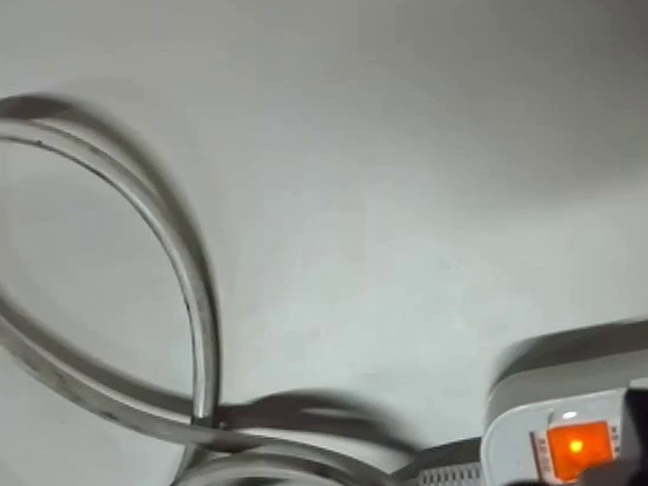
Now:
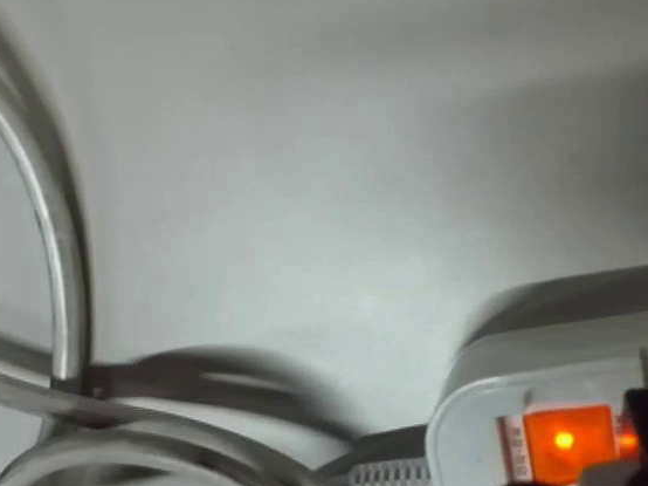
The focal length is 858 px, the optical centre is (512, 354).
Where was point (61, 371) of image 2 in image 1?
[199, 412]
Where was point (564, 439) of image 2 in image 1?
[576, 446]
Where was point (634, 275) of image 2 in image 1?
[618, 326]
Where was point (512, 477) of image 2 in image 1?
[540, 475]
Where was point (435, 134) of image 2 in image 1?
[474, 233]
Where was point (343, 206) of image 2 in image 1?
[408, 285]
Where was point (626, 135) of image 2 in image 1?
[608, 229]
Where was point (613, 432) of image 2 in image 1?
[610, 440]
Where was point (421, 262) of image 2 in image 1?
[465, 322]
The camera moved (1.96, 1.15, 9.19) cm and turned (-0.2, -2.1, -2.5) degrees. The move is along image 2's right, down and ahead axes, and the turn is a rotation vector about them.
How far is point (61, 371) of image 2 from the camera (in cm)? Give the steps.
In image 1: (199, 412)
Lens distortion: small
With the camera's turn undone = (199, 412) rotated by (0.2, 2.1, 2.5) degrees = (232, 395)
Shift in x = 232 - 61 = 171 px
Pixels from centre = 232 - 512 = -280 px
Depth = (focal length * move right - pixels from centre * move ahead) / shift = (858 * 1.96 - (-280) * 9.19) / 171 = (1681.68 - (-2573.2)) / 171 = 4254.88 / 171 = 24.9 cm
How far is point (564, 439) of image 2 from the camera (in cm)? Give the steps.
In image 1: (576, 446)
Lens distortion: small
With the camera's turn undone = (576, 446) rotated by (0.2, 2.1, 2.5) degrees = (604, 447)
Shift in x = 604 - 564 = 40 px
Pixels from centre = 604 - 512 = 92 px
Depth = (focal length * move right - pixels from centre * move ahead) / shift = (858 * 1.96 - 92 * 9.19) / 40 = (1681.68 - 845.48) / 40 = 836.2 / 40 = 20.9 cm
